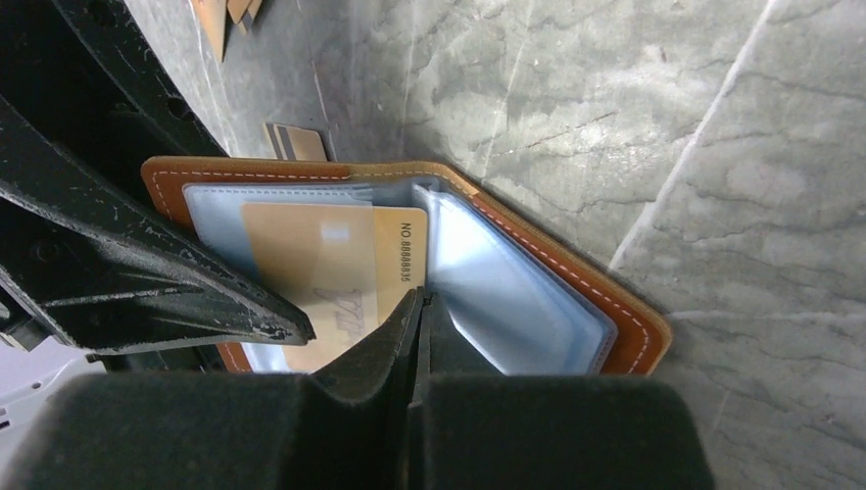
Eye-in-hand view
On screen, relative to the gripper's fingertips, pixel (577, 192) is higher.
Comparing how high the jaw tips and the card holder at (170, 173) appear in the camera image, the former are lower.
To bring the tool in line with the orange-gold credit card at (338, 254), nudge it left.
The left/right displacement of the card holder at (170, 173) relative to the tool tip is 7 cm to the left.
